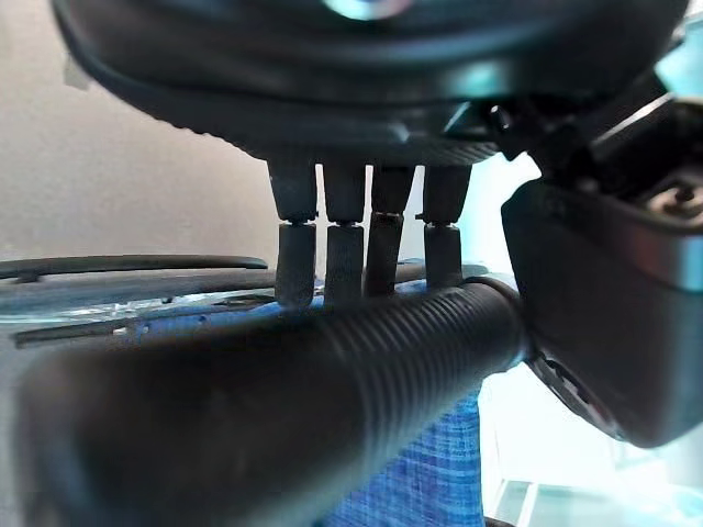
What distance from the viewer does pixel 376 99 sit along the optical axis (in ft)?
0.177

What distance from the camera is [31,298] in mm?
198

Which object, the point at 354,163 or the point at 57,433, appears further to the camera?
the point at 354,163

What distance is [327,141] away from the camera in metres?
0.065

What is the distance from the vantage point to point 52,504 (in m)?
0.032

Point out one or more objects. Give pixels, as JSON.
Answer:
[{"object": "wheelchair", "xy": [427, 482]}]

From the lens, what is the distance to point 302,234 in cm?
13.3

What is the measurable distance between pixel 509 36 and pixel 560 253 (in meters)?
0.036

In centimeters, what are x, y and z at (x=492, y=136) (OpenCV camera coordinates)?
(2.4, -2.7, 6.4)

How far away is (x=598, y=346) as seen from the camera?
2.38 inches

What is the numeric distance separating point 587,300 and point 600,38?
4.0 cm

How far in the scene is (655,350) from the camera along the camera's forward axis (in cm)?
5.2

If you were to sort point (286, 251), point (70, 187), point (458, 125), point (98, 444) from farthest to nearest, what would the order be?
1. point (70, 187)
2. point (286, 251)
3. point (458, 125)
4. point (98, 444)

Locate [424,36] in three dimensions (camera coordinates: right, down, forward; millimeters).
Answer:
(7, -32, 44)

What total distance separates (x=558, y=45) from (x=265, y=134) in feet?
0.161

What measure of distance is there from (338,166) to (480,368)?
0.258ft

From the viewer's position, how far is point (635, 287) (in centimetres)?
5.0

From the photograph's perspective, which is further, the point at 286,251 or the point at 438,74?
the point at 286,251
